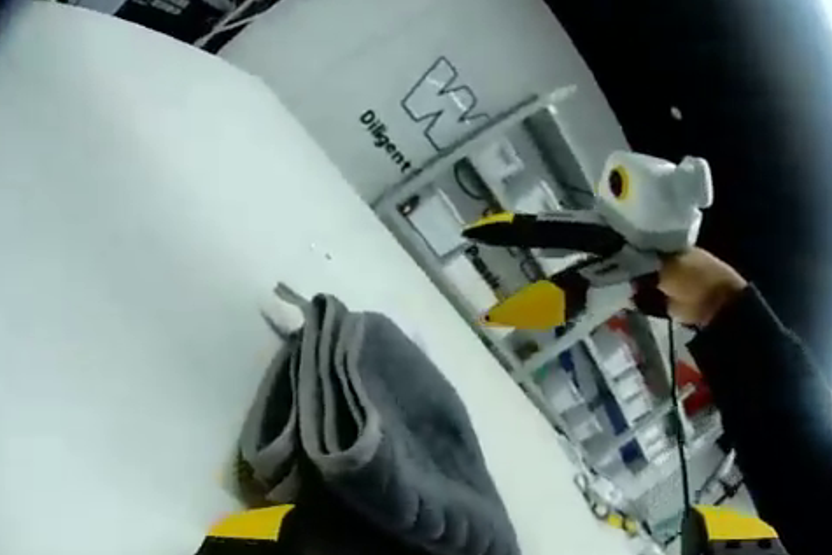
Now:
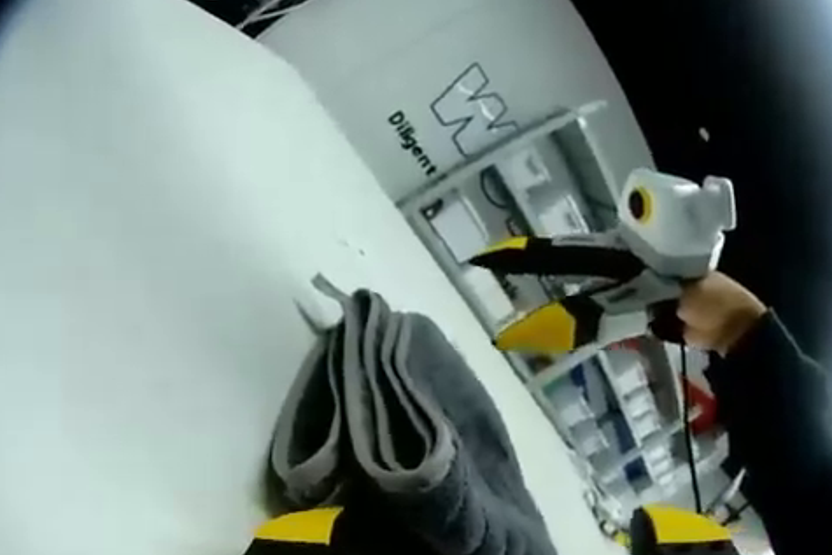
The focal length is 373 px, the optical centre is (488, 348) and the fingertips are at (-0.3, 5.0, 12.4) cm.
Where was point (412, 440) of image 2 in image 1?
[351, 426]
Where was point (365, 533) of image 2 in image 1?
[321, 515]
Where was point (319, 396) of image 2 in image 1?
[282, 393]
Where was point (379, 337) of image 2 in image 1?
[333, 337]
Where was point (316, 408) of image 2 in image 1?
[279, 404]
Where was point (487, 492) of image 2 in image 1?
[435, 474]
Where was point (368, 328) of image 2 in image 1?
[324, 330]
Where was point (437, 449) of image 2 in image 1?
[365, 433]
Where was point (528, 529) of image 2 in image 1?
[472, 504]
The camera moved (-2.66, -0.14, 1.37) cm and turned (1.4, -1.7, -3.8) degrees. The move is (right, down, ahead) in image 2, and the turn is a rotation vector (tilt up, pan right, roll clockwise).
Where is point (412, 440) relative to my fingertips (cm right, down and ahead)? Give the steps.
Match in image 1: (351, 426)
Lens distortion: too large to triangulate
Depth ≈ 13.5 cm
Right of the camera = (x - centre x) × depth / focal length = (412 - 488) × 13.5 / 373 = -2.8 cm
Down from the camera = (y - centre y) × depth / focal length = (440 - 348) × 13.5 / 373 = 3.3 cm
From the fingertips = (right, down, depth) - fingertips = (-2.8, 3.3, 13.5) - (-0.3, 5.0, 12.4) = (-2.5, -1.7, 1.1) cm
Between the fingers? maybe
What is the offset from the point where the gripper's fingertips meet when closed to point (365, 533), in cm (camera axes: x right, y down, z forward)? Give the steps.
Match in image 1: (321, 515)
Lens distortion: too large to triangulate
Depth ≈ 13.0 cm
Right of the camera ≈ -4.9 cm
Down from the camera ≈ 7.4 cm
From the fingertips = (right, down, depth) - fingertips = (-4.9, 7.4, 13.0) - (-0.3, 5.0, 12.4) = (-4.6, 2.4, 0.6) cm
Between the fingers? no
